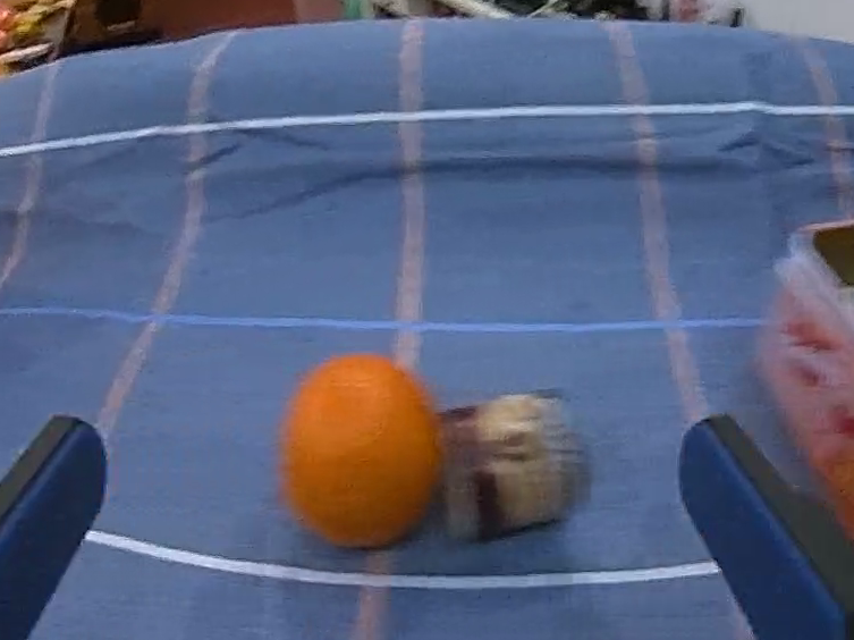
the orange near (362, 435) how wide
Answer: Something like 37 mm.
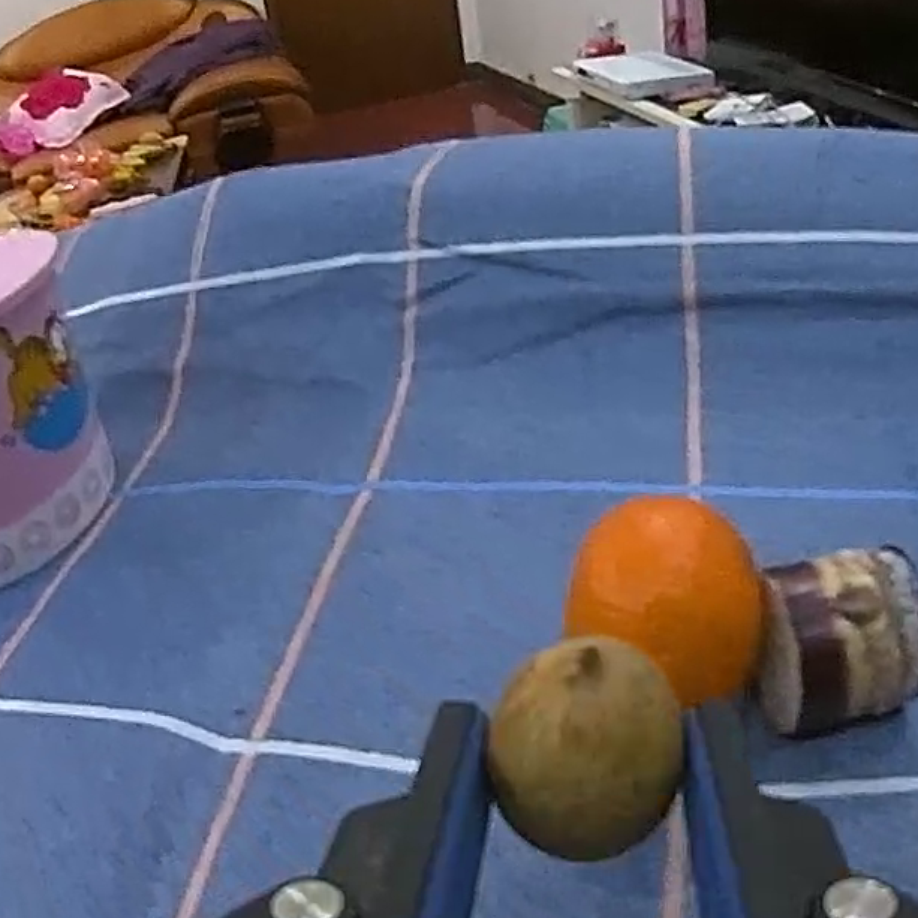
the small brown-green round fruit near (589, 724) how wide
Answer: Something like 24 mm.
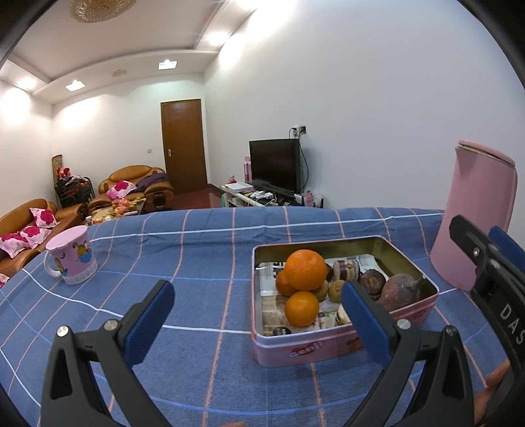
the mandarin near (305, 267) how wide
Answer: Something like 46 mm.
